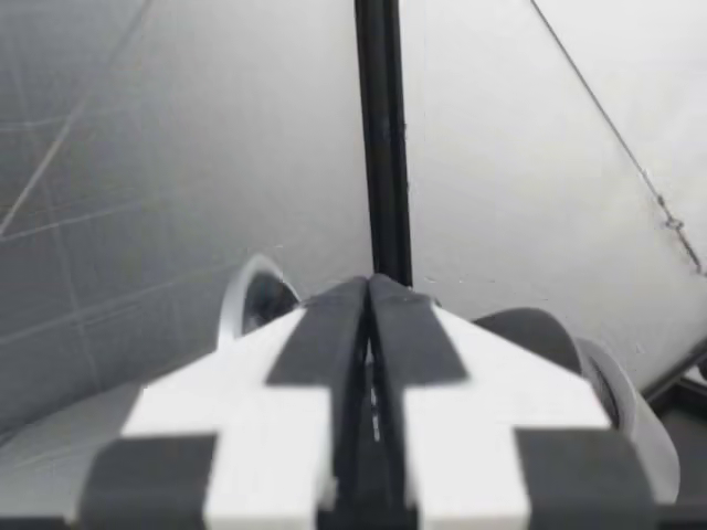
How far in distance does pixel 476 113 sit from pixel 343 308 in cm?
39.3

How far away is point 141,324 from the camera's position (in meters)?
0.364

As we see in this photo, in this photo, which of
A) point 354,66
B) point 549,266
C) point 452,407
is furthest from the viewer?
point 549,266

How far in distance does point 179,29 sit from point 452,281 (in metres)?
0.247

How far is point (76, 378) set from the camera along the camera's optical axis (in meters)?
0.348

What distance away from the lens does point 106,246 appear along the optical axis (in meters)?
0.341

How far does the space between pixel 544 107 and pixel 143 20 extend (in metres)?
0.293

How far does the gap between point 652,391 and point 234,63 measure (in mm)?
566

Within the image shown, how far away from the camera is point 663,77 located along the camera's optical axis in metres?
0.600

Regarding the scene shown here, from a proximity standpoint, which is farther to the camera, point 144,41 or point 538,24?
point 538,24

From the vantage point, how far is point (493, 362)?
0.075m

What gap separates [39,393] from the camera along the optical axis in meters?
0.337

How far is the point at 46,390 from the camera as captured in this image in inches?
13.36

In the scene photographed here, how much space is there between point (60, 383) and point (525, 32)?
361mm

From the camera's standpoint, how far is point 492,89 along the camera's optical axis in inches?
18.61

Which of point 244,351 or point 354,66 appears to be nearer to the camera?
point 244,351

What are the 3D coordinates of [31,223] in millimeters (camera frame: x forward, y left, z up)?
(316, 155, 17)

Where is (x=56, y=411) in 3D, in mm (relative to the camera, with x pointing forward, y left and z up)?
(345, 156, -74)

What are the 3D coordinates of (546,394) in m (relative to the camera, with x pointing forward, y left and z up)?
(0.067, -0.016, -0.013)

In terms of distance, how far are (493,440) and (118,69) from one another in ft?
1.029

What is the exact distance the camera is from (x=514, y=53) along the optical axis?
0.478 m

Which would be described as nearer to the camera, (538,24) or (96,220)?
(96,220)

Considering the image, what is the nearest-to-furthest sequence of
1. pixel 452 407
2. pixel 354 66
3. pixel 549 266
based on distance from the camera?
pixel 452 407, pixel 354 66, pixel 549 266
